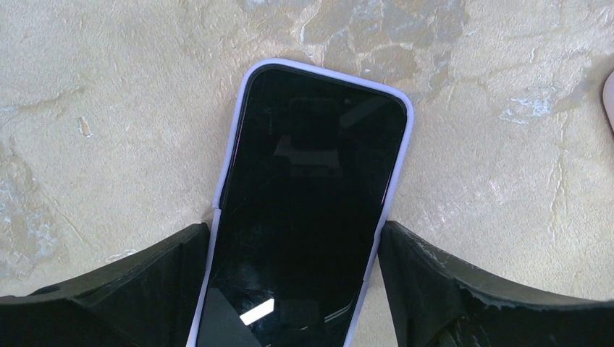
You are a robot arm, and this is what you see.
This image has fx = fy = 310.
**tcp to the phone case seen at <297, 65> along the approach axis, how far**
approximately 1.9 in

